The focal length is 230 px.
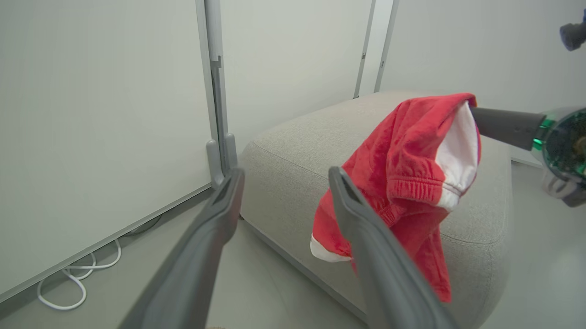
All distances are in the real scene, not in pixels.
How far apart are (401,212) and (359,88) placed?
143.0 cm

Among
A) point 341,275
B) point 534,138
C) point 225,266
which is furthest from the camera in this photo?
point 225,266

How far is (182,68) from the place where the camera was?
1.965ft

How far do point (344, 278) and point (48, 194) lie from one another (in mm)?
634

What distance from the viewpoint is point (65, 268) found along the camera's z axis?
555mm

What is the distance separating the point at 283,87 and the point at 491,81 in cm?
98.7

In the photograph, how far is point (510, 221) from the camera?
34.8cm

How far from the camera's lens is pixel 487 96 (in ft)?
3.462

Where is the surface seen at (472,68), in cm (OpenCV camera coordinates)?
(86.5, -43.5, 105.1)

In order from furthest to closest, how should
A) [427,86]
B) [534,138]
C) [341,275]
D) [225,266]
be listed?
[427,86]
[225,266]
[341,275]
[534,138]

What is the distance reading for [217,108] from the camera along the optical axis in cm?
73.8

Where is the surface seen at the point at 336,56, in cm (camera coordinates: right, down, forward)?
(22.4, -52.5, 115.5)

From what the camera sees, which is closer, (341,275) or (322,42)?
(341,275)

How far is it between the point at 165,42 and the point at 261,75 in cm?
34.6

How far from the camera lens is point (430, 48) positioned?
1.133 metres

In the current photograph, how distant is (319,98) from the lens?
118.1cm

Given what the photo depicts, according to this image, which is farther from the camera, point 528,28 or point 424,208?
point 528,28

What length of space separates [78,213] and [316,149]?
22.63 inches

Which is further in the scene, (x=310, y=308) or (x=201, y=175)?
(x=201, y=175)

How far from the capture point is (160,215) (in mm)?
751

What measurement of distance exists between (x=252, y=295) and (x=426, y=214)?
0.532 m

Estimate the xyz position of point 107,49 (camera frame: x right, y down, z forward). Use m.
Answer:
(-0.395, -0.231, 0.457)

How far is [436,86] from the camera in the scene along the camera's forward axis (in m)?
1.176
